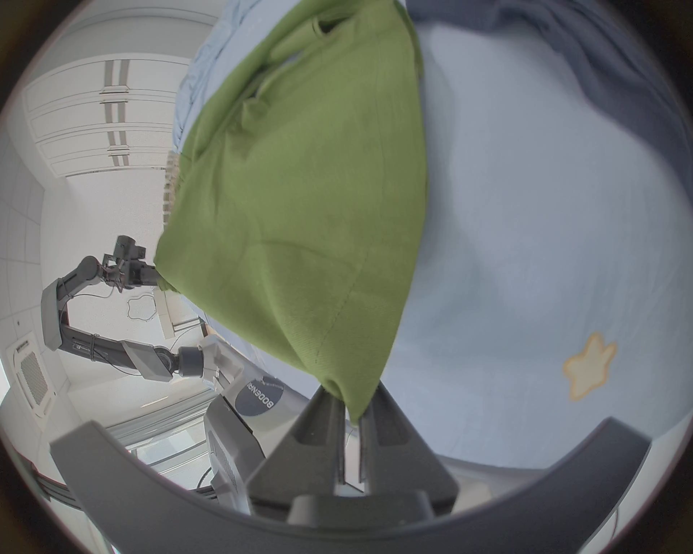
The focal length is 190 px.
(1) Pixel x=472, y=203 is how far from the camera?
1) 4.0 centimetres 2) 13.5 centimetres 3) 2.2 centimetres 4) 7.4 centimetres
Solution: 4) 7.4 centimetres
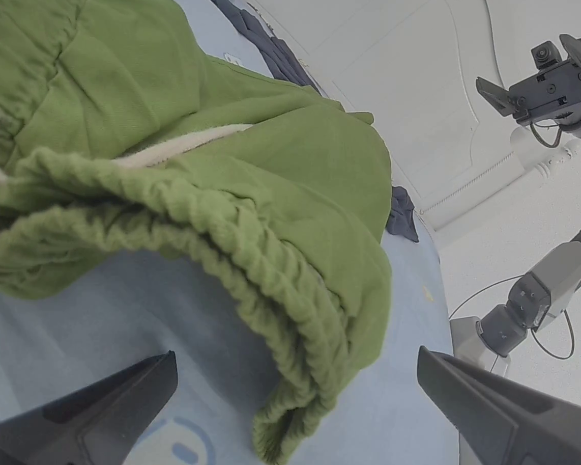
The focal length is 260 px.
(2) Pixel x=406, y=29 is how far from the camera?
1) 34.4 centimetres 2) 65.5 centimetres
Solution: 2) 65.5 centimetres
